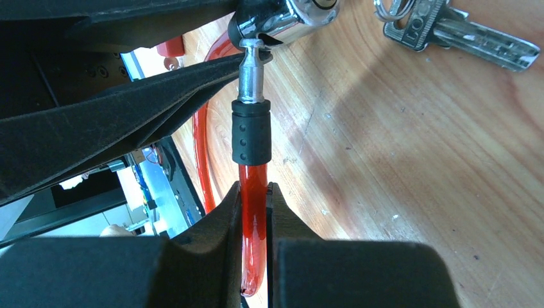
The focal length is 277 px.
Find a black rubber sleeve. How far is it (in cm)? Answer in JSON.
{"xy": [251, 138], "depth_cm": 11.0}
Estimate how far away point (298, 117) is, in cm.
14.9
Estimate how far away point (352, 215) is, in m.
0.136
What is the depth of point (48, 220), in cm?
332.9
